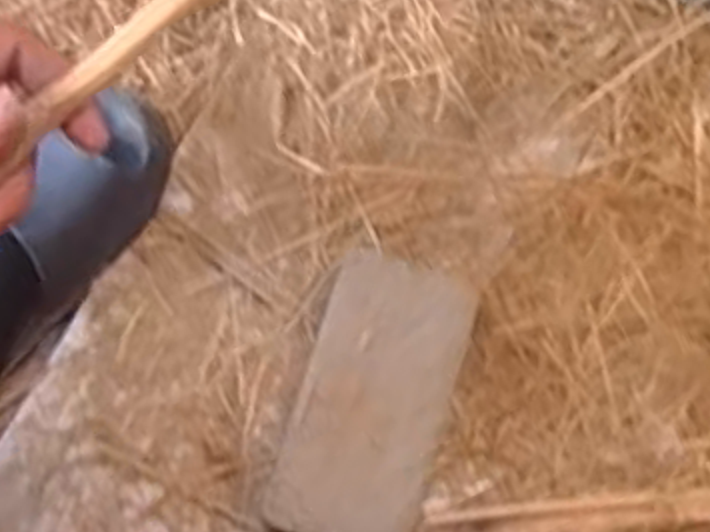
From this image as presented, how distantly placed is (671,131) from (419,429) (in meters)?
0.324

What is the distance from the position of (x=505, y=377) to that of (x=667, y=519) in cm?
15.6

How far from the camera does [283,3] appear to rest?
94.9 centimetres

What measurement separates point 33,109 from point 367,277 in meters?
0.474

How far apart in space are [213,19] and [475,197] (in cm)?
27.5

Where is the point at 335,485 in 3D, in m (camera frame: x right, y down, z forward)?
(-0.014, 0.154, 0.803)

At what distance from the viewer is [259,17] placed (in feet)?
3.110

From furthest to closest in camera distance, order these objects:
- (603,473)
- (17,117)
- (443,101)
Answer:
(443,101) → (603,473) → (17,117)

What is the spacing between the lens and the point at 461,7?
0.919 metres

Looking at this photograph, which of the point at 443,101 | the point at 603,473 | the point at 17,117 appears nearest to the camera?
the point at 17,117

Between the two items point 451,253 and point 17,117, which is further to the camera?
point 451,253

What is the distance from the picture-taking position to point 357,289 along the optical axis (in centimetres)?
81.9

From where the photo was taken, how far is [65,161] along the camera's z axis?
0.829 m

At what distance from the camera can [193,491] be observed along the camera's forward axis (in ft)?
2.760

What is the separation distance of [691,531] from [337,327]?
0.288m

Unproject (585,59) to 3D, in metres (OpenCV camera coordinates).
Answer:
(0.193, -0.174, 0.922)

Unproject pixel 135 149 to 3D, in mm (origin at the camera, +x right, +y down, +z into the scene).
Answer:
(-169, -91, 862)

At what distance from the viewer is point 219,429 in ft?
2.787

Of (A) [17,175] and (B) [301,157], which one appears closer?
(A) [17,175]

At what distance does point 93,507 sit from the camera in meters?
0.843

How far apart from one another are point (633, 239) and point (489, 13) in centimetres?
22.4

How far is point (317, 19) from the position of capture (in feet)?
3.078
